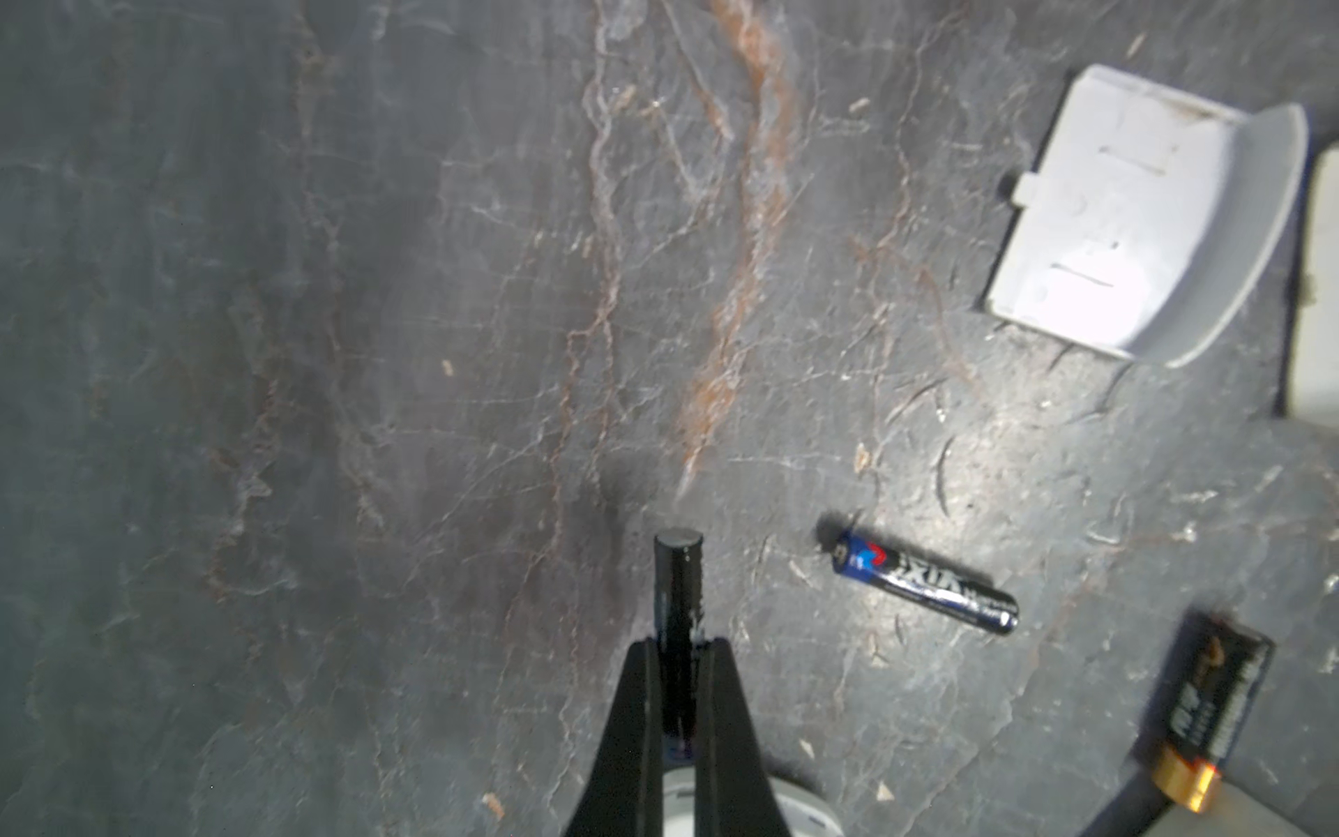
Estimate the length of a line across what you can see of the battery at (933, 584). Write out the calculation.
Physical span ≈ 4.4 cm
Endpoints: (831, 546), (1018, 617)
Span in the image = sqrt((1018 - 831)^2 + (617 - 546)^2) = 200 px
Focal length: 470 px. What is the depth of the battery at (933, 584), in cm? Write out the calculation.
Depth = focal length * physical span / span in the image = 470 * 4.4 / 200 = 10.3 cm
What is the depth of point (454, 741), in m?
0.135
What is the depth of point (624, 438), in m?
0.117
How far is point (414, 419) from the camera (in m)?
0.120
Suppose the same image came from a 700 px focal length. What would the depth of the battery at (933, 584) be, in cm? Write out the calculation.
Depth = focal length * physical span / span in the image = 700 * 4.4 / 200 = 15.4 cm
